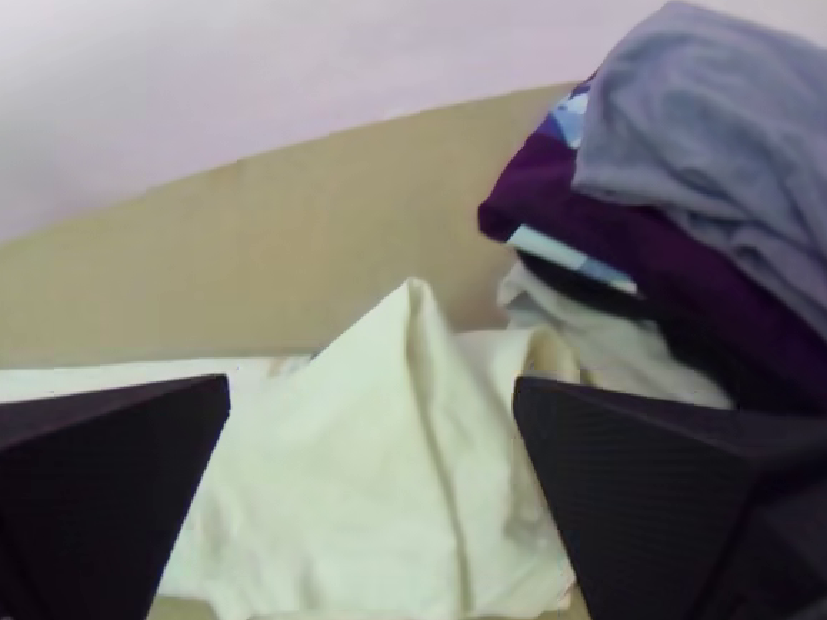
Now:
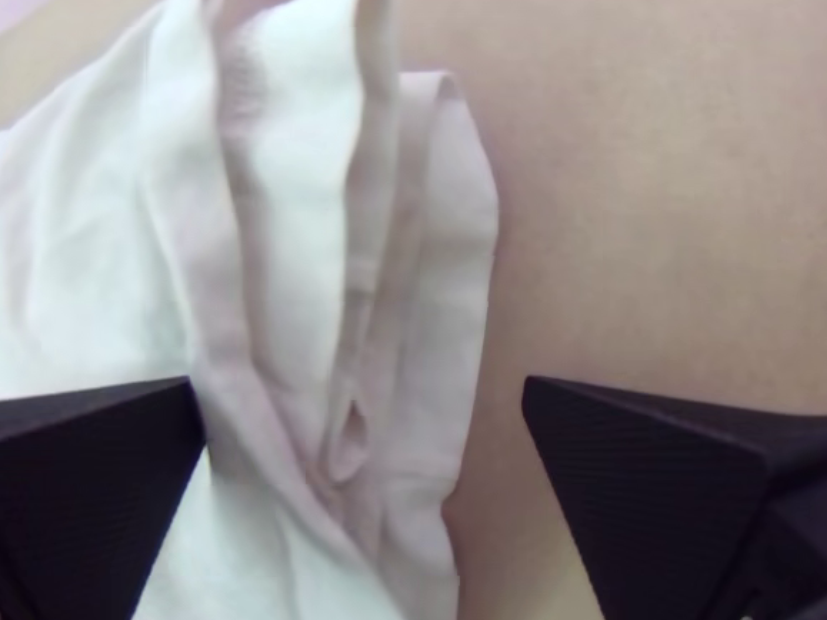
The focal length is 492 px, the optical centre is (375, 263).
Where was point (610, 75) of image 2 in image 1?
[351, 318]
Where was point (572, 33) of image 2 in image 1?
[334, 297]
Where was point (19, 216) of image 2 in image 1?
hidden
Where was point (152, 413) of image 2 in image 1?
on the gripper
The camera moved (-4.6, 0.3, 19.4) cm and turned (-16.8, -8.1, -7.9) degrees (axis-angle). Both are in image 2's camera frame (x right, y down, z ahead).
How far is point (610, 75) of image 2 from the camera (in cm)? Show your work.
In image 1: (351, 318)
Lens distortion: too large to triangulate
Estimated depth ≈ 14.3 cm
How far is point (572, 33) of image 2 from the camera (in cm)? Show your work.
In image 1: (334, 297)
Lens distortion: too large to triangulate
Estimated depth ≈ 15.1 cm
